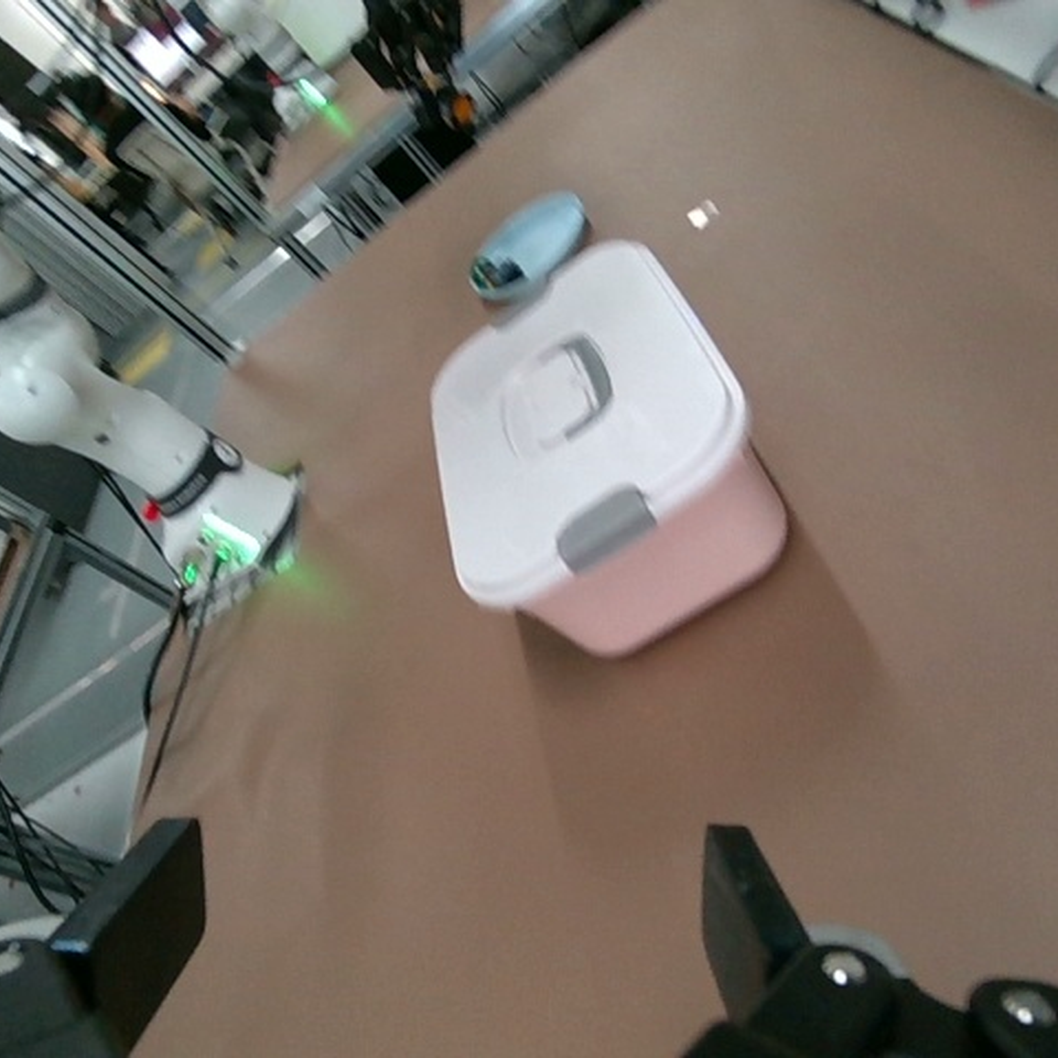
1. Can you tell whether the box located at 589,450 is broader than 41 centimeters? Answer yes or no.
no
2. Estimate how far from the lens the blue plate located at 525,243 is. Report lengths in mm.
1173 millimeters
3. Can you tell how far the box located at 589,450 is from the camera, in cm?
58.4 centimeters
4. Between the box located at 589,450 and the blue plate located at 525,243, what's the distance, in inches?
26.9 inches
